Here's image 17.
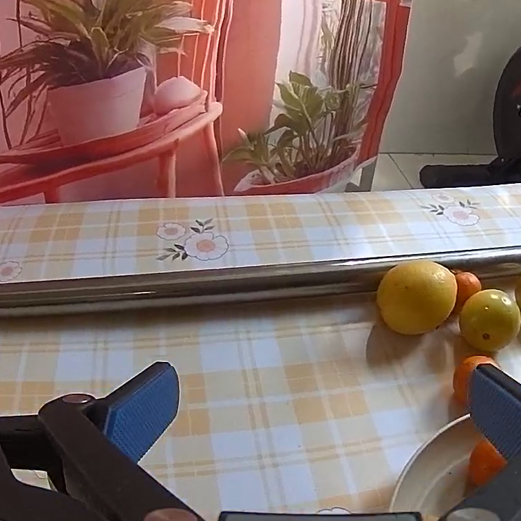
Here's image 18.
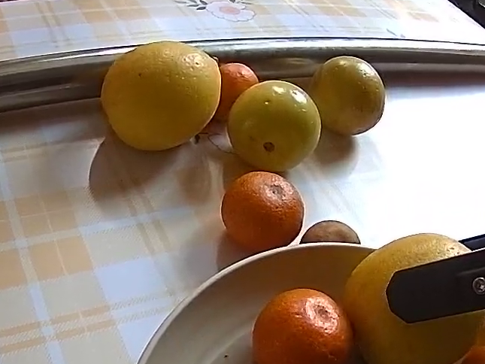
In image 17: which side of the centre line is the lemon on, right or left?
right
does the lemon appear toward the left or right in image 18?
left
